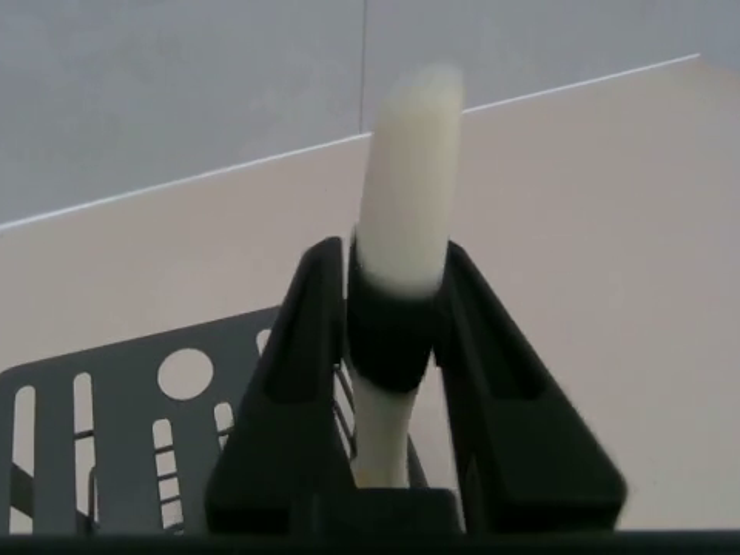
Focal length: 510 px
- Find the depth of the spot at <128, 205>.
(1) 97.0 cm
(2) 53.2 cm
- 2
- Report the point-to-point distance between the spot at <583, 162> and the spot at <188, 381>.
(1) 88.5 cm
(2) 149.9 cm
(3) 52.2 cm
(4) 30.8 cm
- 3
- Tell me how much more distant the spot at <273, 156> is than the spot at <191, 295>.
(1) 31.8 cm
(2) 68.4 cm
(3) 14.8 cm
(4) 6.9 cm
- 3
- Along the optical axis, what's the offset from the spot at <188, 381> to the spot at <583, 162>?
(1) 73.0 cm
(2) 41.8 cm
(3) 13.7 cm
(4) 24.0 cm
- 4
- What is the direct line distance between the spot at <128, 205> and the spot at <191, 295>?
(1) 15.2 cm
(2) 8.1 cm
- 1
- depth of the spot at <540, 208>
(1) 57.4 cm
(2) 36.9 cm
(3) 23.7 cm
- 1
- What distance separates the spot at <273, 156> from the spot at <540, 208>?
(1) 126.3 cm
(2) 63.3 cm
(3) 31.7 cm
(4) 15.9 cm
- 3
